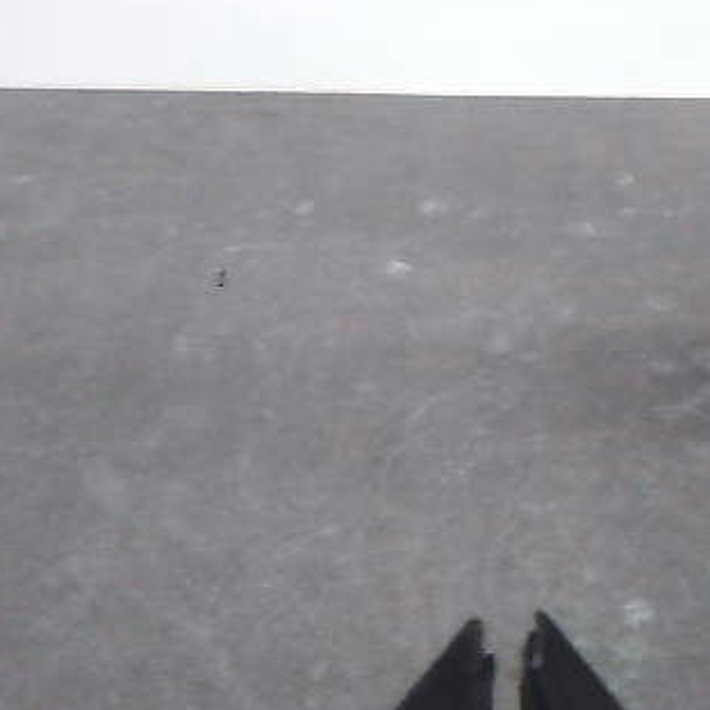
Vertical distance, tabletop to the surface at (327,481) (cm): 0.0
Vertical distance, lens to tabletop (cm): 20.7
